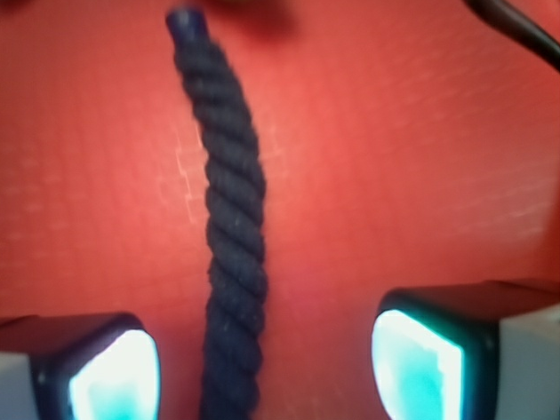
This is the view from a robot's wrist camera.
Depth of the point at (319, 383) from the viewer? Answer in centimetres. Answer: 9.8
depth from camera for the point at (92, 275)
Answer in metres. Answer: 0.094
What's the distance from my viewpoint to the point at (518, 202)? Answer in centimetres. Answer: 11.1
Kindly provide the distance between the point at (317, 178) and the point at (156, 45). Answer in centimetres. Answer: 7.5
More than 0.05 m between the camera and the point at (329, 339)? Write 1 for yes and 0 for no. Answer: 1
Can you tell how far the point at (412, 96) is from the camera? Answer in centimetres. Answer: 11.0
